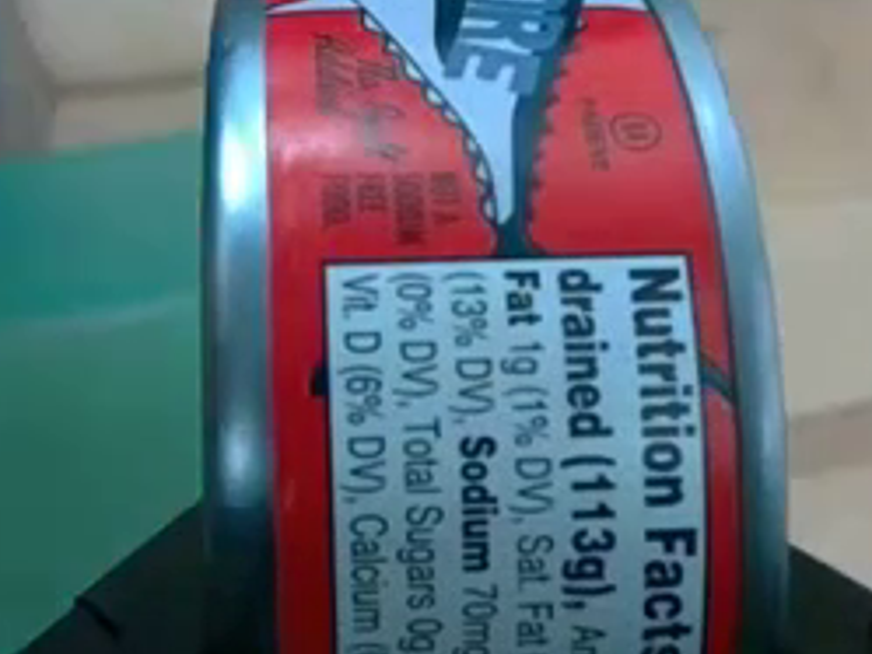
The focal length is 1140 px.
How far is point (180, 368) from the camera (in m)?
0.231
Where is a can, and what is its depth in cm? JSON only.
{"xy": [495, 424], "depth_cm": 6.5}
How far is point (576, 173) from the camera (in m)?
0.072
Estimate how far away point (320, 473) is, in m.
0.064
